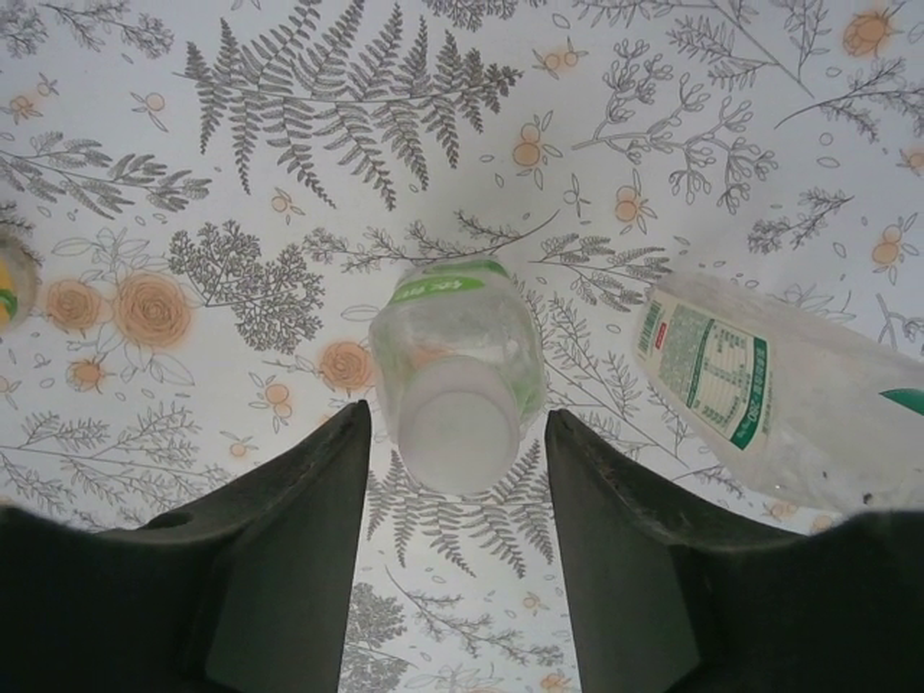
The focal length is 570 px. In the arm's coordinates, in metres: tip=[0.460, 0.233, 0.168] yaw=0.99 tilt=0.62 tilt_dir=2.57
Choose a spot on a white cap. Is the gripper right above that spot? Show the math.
White cap: pixel (456, 417)
Spot straight below the gripper: (458, 417)
Gap right in the image ≈ -0.001 m
Gap up in the image ≈ 0.001 m
Image right, in the arm's axes = (cos(yaw), sin(yaw)) = (cos(0.99), sin(0.99)) = (0.549, 0.836)
Image up, in the arm's axes = (-sin(yaw), cos(yaw)) = (-0.836, 0.549)
Move = gap right × image right + gap up × image up = -0.001 × (0.549, 0.836) + 0.001 × (-0.836, 0.549) = (-0.001, 0.000) m
Target = tip + move = (0.460, 0.233) + (-0.001, 0.000) = (0.459, 0.233) m
Distance to move = √((-0.001)² + 0.000²) = 0.001 m
Lined up (within 0.02 m)? 0.001 < 0.02, so yes
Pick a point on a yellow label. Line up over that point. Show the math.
Yellow label: pixel (7, 288)
Spot straight below the gripper: (458, 417)
Gap right in the image ≈ -0.221 m
Gap up in the image ≈ 0.014 m
Image right, in the arm's axes = (cos(yaw), sin(yaw)) = (cos(0.99), sin(0.99)) = (0.549, 0.836)
Image up, in the arm's axes = (-sin(yaw), cos(yaw)) = (-0.836, 0.549)
Move = gap right × image right + gap up × image up = -0.221 × (0.549, 0.836) + 0.014 × (-0.836, 0.549) = (-0.133, -0.177) m
Target = tip + move = (0.460, 0.233) + (-0.133, -0.177) = (0.327, 0.056) m
Distance to move = √((-0.133)² + (-0.177)²) = 0.221 m
Already lined up (within 0.02 m)? 0.221 ≥ 0.02, so no
